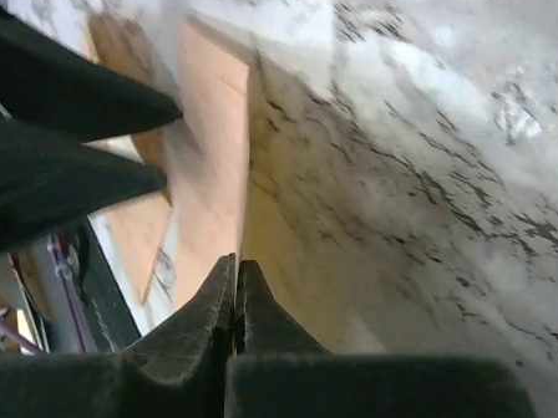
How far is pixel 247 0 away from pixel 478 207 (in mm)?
105

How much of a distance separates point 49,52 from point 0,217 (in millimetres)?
69

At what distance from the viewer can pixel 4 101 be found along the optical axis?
0.209 m

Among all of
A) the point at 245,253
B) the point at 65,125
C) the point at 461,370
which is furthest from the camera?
the point at 65,125

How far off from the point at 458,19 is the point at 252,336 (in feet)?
0.252

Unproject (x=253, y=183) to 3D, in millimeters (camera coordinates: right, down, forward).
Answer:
(-10, -9, 181)

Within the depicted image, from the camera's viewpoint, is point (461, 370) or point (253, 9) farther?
point (253, 9)

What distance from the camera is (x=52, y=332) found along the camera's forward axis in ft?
2.404

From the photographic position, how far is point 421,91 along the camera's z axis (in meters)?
0.113

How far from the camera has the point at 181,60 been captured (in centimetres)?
21.1

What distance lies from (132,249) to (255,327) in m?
0.249

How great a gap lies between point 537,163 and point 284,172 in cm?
8.4

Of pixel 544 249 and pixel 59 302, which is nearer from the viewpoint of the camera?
pixel 544 249

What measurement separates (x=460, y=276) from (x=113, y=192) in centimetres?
12.6

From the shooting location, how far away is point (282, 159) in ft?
0.539

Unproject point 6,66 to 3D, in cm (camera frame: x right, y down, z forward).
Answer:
(-11.2, -5.9, 19.5)

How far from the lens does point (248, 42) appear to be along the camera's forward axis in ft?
0.550

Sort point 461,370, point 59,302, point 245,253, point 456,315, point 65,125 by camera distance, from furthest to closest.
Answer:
1. point 59,302
2. point 65,125
3. point 245,253
4. point 456,315
5. point 461,370

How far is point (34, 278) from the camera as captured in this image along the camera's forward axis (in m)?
0.779

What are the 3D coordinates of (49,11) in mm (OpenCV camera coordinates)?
(-196, -169, 405)

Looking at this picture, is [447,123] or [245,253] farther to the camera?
[245,253]

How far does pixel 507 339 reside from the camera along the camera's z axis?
4.21 inches

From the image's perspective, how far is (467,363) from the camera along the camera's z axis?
3.5 centimetres
